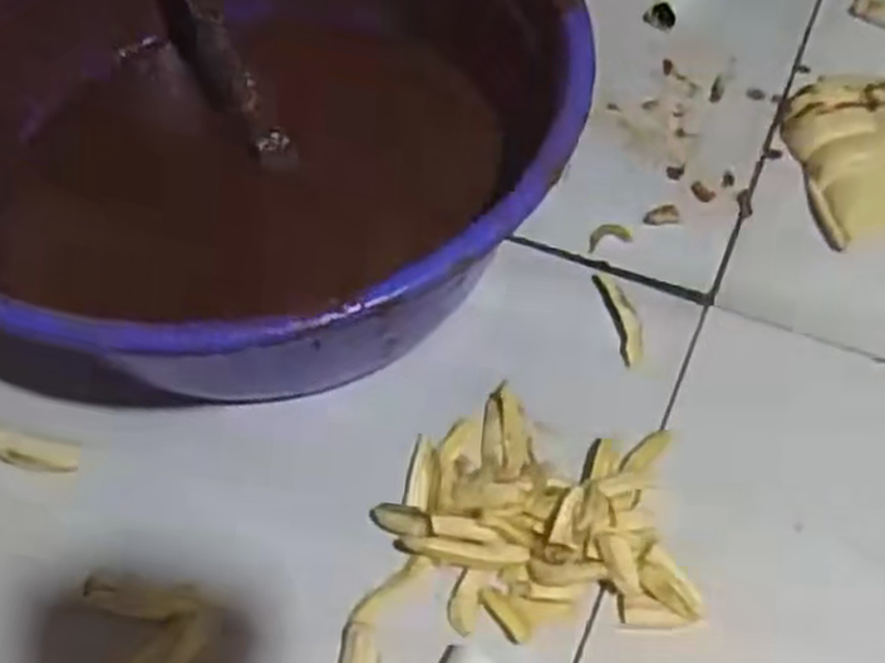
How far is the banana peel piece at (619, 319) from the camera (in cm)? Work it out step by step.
Edges: (599, 272), (634, 366)
Real size: about 6.7 cm
Size in the image = sqrt((634 - 599)^2 + (366 - 272)^2) = 100 px
Focal length: about 920 px
Distance = focal length * real size / size in the image = 920 * 6.7 / 100 = 61.6 cm
